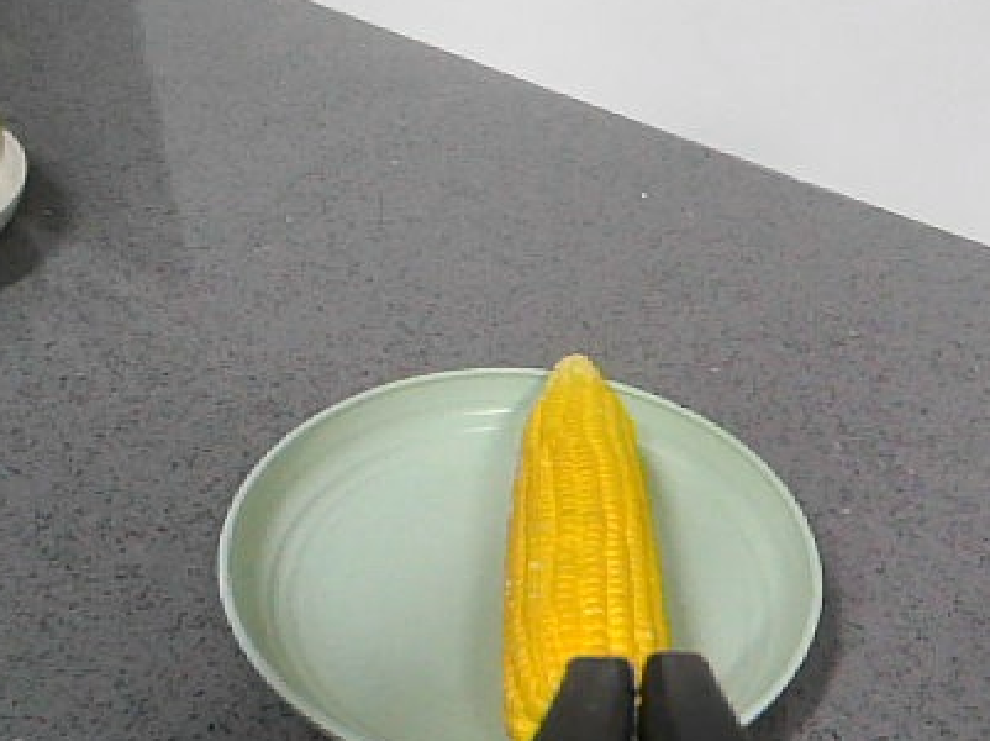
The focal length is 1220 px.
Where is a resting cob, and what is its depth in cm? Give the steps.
Pixel: (583, 579)
Endpoints: (507, 552), (657, 552)
Size in pixels = 657 - 507 = 150 px
True size ~ 4.7 cm
Distance from the camera = focal length * true size / size in pixels = 1220 * 4.7 / 150 = 38.2 cm
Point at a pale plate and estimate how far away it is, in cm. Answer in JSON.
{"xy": [364, 529], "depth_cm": 40.8}
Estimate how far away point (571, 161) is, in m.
0.691
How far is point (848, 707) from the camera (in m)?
0.374
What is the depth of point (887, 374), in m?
0.536
